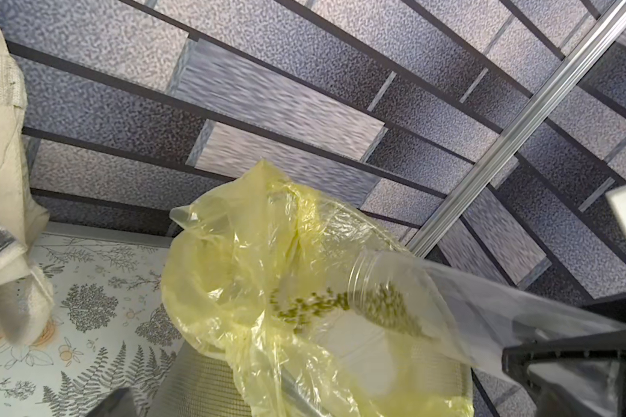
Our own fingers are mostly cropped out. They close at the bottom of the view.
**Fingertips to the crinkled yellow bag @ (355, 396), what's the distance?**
Around 17.3 centimeters, I'd say.

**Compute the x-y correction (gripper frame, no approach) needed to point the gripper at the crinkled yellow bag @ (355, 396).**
It's 1.4 centimeters right and 13.9 centimeters down.

